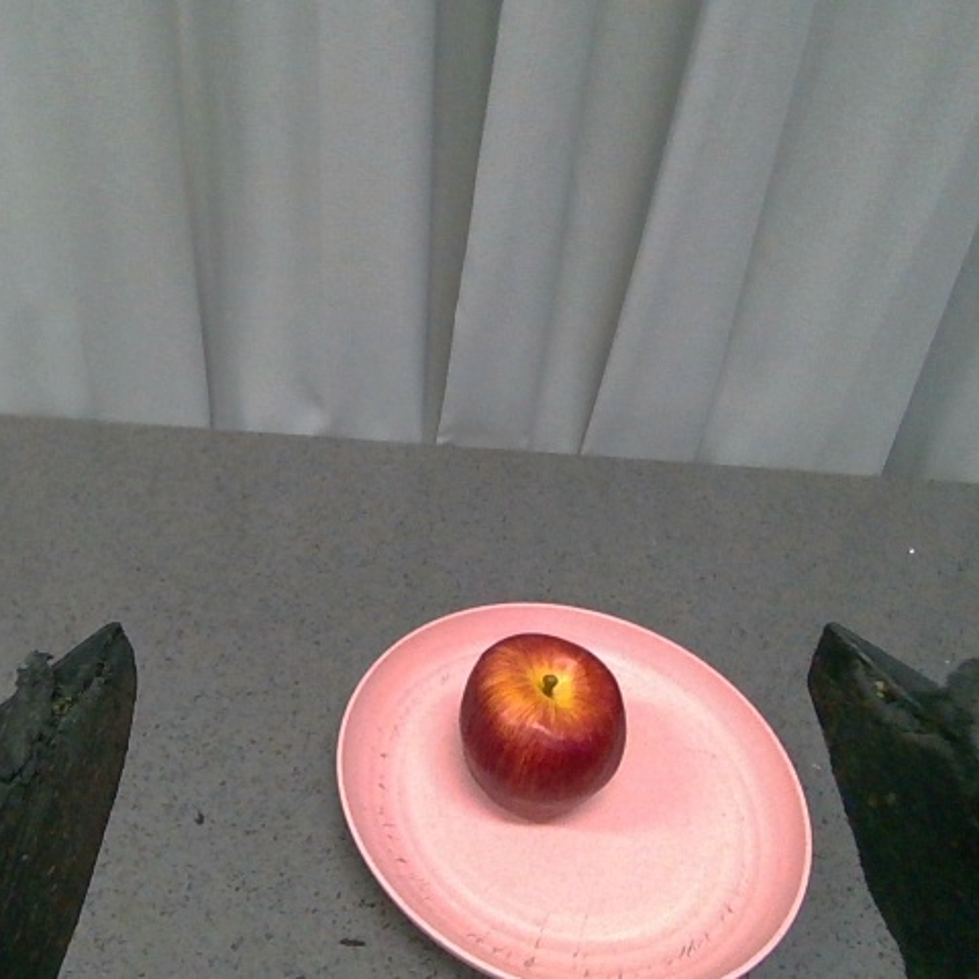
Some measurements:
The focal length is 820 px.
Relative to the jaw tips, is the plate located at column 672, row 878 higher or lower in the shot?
The plate located at column 672, row 878 is lower in the shot.
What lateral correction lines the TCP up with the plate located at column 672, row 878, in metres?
It's 0.121 m right.
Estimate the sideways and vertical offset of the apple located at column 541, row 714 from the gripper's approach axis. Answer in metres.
The gripper should go 0.059 m right and 0.198 m down.
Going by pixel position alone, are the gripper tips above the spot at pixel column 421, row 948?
Yes.
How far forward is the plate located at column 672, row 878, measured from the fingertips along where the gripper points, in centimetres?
Close to 15.7 cm.
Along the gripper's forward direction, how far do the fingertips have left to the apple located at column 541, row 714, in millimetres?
Roughly 189 mm ahead of the tips.
